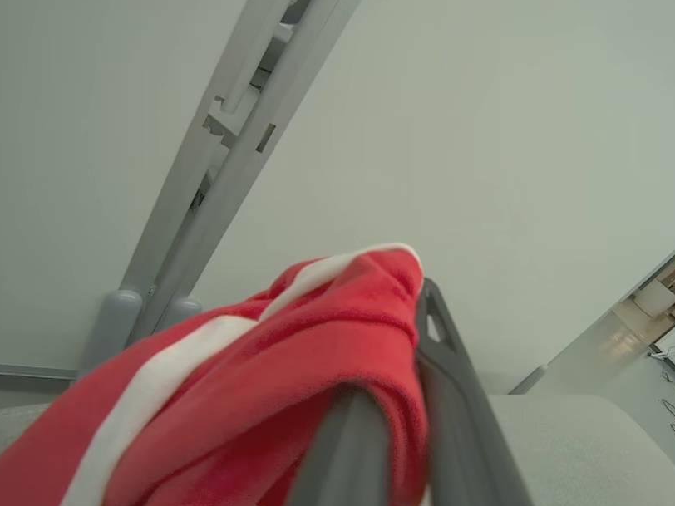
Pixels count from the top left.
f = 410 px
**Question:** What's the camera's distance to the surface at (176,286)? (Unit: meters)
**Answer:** 0.543

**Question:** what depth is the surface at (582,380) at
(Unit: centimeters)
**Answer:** 196.9

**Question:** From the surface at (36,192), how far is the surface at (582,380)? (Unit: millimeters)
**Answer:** 2324

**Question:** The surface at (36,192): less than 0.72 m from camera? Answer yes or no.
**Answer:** yes

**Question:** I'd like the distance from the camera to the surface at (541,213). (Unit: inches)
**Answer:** 25.8

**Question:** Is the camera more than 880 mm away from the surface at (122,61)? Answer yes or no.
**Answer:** no

